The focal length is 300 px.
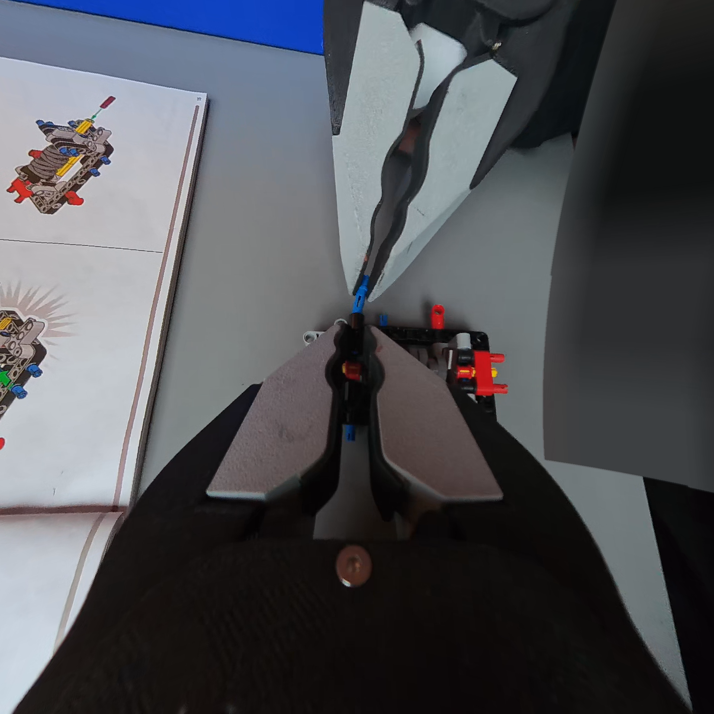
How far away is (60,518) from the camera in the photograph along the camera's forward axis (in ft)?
0.40

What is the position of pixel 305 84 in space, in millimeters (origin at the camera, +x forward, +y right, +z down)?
(236, -40, -215)

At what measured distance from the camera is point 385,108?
11.5cm

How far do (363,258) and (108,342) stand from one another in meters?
0.13

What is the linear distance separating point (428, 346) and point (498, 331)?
57 millimetres

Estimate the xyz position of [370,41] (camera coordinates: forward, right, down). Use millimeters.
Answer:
(108, 5, -114)

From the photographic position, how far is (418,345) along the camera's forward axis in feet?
0.57

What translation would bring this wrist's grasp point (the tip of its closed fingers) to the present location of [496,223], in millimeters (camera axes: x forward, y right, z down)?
(75, 106, -86)

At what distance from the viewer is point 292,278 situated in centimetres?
18.3

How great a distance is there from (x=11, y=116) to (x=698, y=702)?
0.54 m

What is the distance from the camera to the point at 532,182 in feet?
0.82

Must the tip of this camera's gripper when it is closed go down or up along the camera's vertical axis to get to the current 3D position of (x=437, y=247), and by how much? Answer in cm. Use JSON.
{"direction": "up", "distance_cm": 6.2}

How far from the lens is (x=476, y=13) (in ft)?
0.36

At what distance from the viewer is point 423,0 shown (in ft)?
0.36

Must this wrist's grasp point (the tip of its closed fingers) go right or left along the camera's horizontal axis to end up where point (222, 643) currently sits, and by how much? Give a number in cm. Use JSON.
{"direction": "left", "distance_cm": 1.8}

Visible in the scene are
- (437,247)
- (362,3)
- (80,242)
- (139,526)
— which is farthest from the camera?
(437,247)

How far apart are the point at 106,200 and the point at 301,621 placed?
0.23 m

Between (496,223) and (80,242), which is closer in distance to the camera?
(80,242)

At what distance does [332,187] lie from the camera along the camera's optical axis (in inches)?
8.27

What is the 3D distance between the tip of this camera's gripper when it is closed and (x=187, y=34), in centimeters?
27.7

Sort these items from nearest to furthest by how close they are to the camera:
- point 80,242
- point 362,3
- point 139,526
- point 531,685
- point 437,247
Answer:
point 531,685, point 139,526, point 362,3, point 80,242, point 437,247

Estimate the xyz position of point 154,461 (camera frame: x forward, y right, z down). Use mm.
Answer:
(142, -96, 49)

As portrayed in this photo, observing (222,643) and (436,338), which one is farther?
(436,338)

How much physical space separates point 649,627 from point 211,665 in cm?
23.2

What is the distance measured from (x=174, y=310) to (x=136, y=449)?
0.07m

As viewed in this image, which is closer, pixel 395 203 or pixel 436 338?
pixel 436 338

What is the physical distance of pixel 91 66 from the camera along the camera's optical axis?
204 millimetres
